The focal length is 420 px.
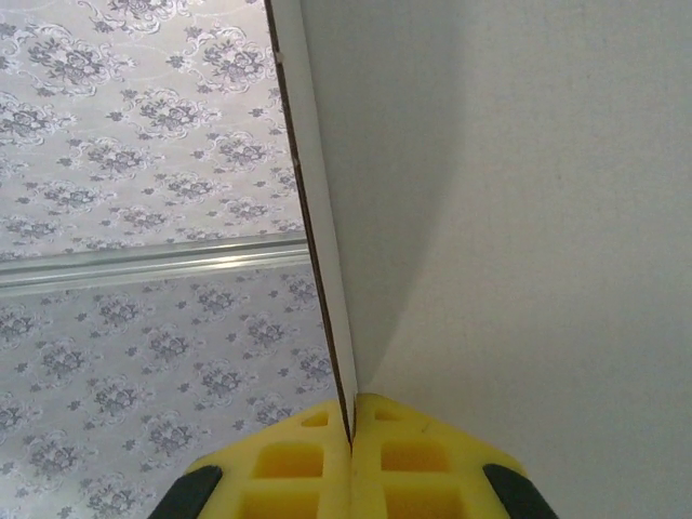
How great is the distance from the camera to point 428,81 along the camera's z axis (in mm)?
85

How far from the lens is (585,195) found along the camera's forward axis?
9.8 centimetres

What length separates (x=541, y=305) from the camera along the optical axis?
0.104 metres

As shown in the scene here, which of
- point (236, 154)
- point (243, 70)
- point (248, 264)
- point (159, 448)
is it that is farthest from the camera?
point (248, 264)

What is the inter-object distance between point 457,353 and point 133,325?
571 millimetres

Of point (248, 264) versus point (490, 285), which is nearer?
point (490, 285)

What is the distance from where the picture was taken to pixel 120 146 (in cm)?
42.5

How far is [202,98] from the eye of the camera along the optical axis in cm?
39.3

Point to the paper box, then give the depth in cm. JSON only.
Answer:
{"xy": [519, 215], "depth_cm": 9.8}

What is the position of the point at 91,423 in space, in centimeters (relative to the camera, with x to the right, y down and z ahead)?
(-31.4, 20.0, 51.3)

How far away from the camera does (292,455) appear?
2.85 inches

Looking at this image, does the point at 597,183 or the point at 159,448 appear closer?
the point at 597,183

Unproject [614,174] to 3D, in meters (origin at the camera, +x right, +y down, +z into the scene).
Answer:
(0.062, -0.020, 0.097)

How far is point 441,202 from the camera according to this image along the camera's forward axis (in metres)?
0.093

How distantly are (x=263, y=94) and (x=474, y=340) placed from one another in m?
0.365

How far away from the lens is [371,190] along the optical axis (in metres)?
0.090

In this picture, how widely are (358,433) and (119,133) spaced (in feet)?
1.422

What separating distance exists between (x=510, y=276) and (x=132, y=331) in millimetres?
582
